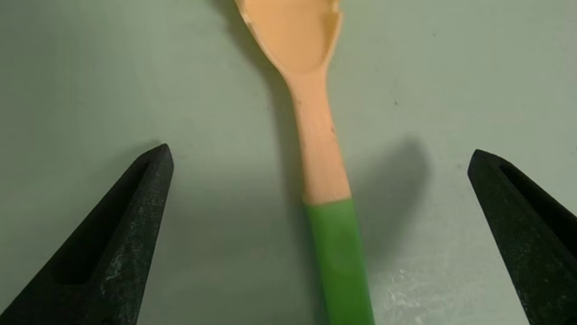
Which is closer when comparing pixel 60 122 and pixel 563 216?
pixel 563 216

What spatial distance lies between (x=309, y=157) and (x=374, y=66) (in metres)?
0.04

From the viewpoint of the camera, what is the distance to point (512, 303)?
0.14 meters

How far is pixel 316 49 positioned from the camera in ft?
0.40

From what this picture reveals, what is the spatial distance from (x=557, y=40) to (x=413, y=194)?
8.1cm

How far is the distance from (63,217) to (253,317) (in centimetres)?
6.4

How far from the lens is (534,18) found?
0.15m

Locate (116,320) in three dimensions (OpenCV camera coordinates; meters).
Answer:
(-0.034, 0.031, 0.077)

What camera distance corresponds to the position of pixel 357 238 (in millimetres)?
119

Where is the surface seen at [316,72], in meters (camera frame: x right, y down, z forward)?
(0.008, -0.027, 0.119)

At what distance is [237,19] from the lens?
12.5 cm

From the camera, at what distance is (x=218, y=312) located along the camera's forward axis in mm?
121

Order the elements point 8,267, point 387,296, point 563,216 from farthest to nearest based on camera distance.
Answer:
point 387,296, point 8,267, point 563,216

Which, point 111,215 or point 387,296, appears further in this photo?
point 387,296

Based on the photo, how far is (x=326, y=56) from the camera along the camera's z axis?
12.0 centimetres

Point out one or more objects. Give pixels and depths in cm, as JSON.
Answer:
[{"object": "spoon", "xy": [326, 156], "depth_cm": 11.8}]

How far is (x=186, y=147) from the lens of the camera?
0.12 metres

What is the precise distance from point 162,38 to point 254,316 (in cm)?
9.0
